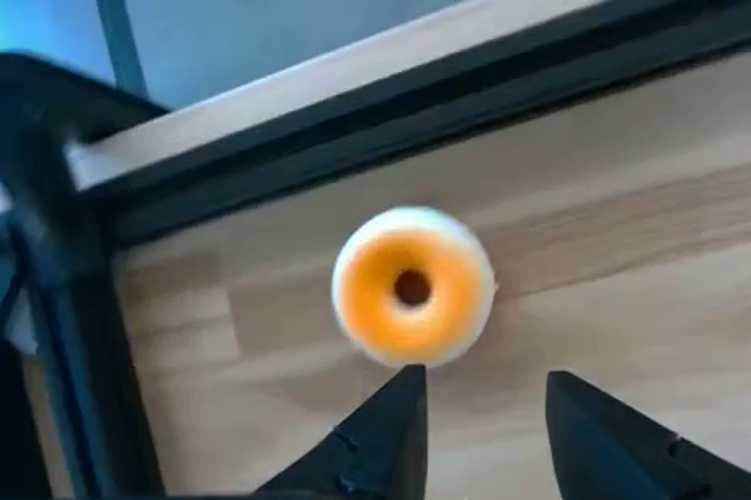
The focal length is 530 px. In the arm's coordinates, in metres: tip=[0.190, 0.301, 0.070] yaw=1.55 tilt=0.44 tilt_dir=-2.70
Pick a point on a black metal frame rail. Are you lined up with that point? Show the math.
Black metal frame rail: pixel (457, 90)
Going straight down, the gripper lands at: (523, 360)
Error right in the image ≈ -0.022 m
Error up in the image ≈ 0.101 m
Image right, in the arm's axes = (cos(yaw), sin(yaw)) = (cos(1.55), sin(1.55)) = (0.021, 1.000)
Image up, in the arm's axes = (-sin(yaw), cos(yaw)) = (-1.000, 0.021)
Move = error right · image right + error up · image up = -0.022 · (0.021, 1.000) + 0.101 · (-1.000, 0.021) = (-0.101, -0.020) m
Goal = tip + move = (0.190, 0.301) + (-0.101, -0.020) = (0.089, 0.281) m
Distance to move = √((-0.101)² + (-0.020)²) = 0.103 m
Lined up (within 0.02 m)? 0.103 ≥ 0.02, so no
